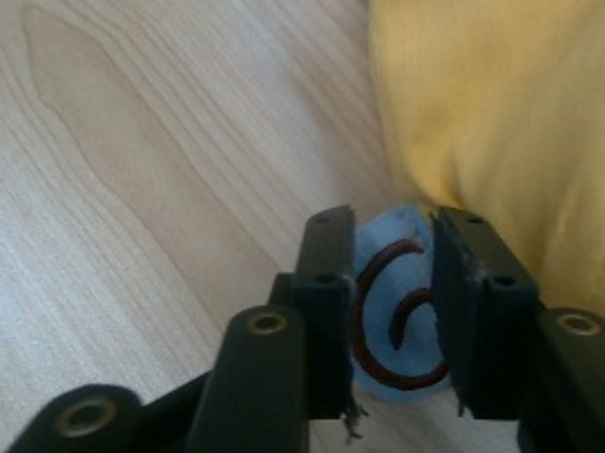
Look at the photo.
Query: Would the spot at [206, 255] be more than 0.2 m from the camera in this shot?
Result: no
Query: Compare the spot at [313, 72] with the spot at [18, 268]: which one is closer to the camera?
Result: Should be the spot at [18, 268].
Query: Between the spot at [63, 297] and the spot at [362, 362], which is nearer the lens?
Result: The spot at [362, 362] sits closer.
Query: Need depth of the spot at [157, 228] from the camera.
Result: I'd estimate 0.134 m.
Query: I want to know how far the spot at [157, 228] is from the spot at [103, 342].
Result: It's about 0.031 m.
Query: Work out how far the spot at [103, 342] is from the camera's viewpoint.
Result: 0.124 m, roughly.
